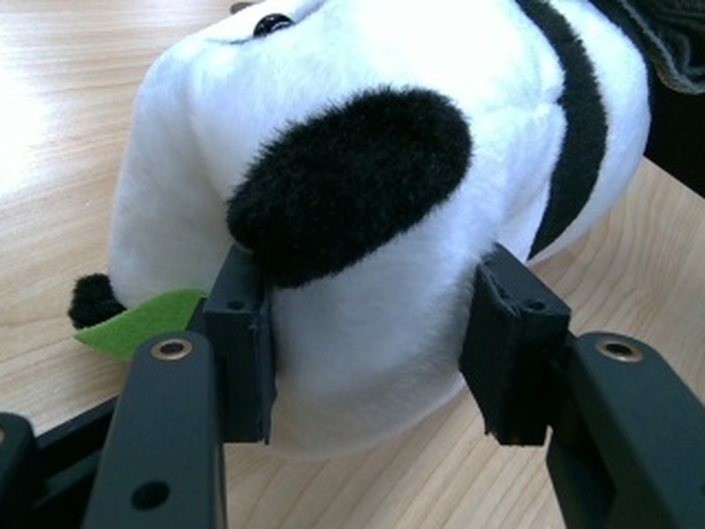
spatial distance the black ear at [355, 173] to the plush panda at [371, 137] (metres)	0.007
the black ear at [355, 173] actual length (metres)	0.044
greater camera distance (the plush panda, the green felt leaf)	green felt leaf
